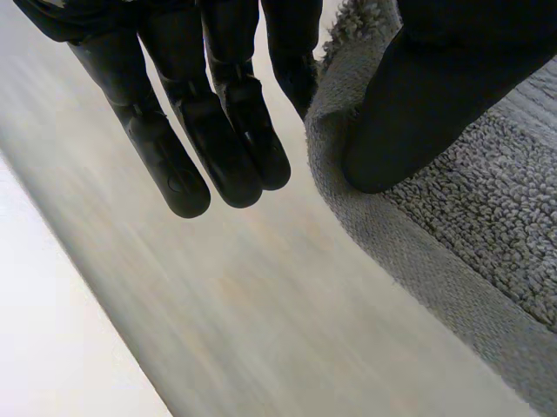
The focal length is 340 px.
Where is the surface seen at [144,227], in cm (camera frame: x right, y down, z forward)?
(-21.5, 2.5, 54.3)

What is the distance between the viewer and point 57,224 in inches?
22.36

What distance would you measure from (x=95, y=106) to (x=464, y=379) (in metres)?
0.715

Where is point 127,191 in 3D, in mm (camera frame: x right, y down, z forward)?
(-249, -33, 558)

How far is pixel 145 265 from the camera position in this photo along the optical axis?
0.530 meters

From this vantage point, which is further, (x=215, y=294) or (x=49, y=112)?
(x=49, y=112)

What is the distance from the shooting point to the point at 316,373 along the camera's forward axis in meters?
0.467

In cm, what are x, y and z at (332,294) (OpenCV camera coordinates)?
(7.4, 11.8, 48.3)

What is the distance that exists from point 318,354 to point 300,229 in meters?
0.176

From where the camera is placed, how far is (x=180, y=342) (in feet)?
1.641

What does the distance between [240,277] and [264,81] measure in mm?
321

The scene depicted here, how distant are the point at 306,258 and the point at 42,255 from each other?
0.408 metres

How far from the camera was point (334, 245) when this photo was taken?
49.6 cm

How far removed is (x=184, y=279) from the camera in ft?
1.698

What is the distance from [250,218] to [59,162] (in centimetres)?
35.8

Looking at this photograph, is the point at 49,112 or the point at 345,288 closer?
the point at 345,288

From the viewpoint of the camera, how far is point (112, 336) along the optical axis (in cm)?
49.7

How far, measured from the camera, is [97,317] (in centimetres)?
50.7

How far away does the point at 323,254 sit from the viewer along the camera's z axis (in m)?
0.496

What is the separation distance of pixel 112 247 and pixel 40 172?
201mm

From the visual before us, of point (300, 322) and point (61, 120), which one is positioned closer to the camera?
point (300, 322)
